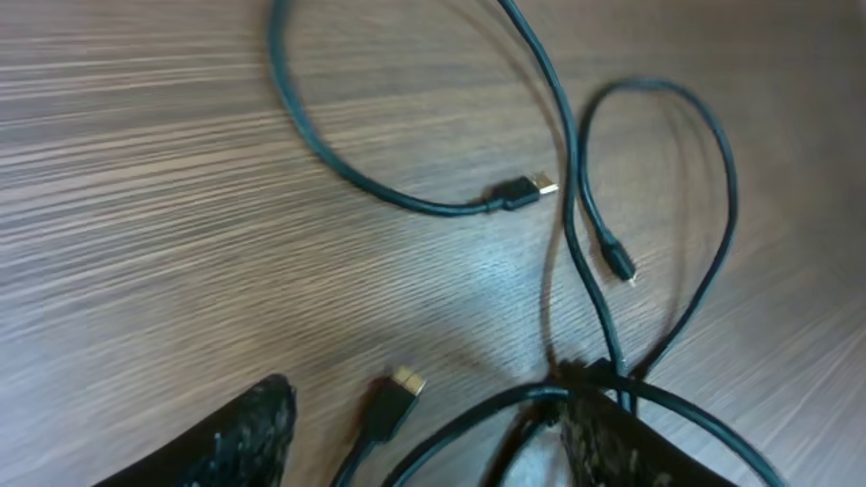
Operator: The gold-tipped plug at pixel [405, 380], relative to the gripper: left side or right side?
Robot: left
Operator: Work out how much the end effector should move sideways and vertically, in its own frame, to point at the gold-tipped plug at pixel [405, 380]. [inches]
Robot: 0.4 in left, 2.3 in down
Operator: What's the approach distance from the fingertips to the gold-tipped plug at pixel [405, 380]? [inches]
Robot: 2.6 in
